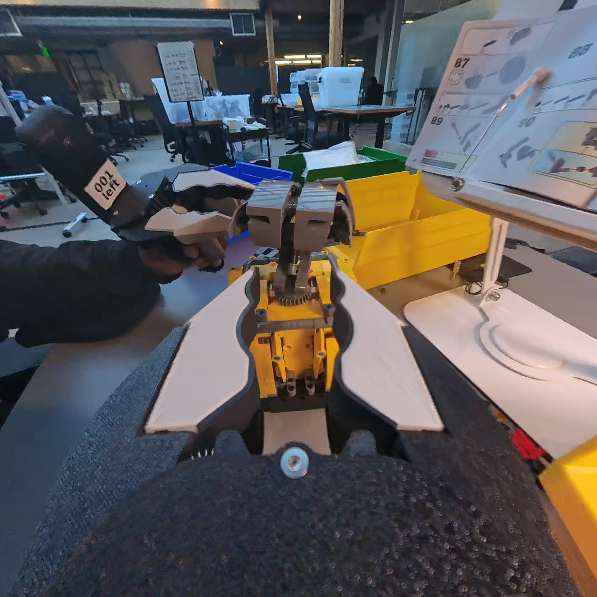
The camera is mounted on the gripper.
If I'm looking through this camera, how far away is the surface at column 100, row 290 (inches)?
12.9 inches
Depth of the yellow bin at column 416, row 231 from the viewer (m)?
0.344 metres
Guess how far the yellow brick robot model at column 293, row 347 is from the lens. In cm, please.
20.3 centimetres
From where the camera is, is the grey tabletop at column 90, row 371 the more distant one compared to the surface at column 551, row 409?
yes
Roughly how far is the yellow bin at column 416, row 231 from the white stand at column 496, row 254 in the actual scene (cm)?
9.4 centimetres
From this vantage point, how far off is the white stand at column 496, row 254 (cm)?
28.9 centimetres
